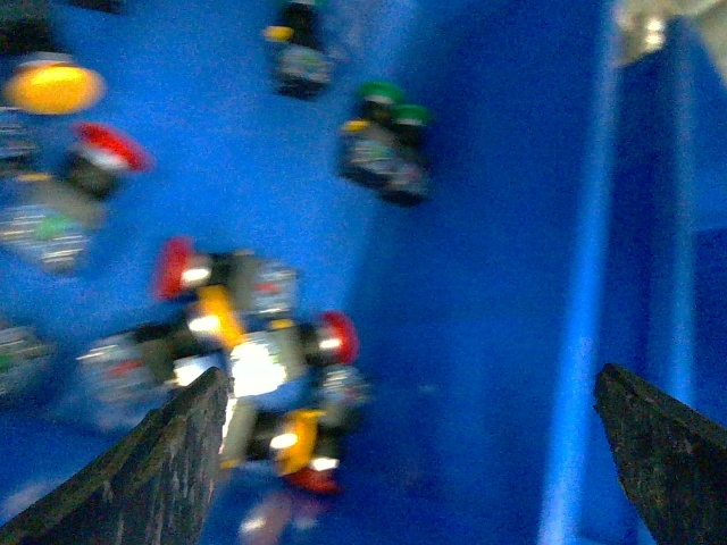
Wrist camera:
Q: In a per-half count of items, which half's total, right or left, does the yellow cap at 47,87 not add to?
A: Right
Q: Moving from the yellow cap at 47,87 to the red cap at 175,256, does the horizontal pixel coordinate increase?
A: Yes
Q: To move the red cap at 175,256 to the centre of the picture, should it be slid right or left?
A: Right
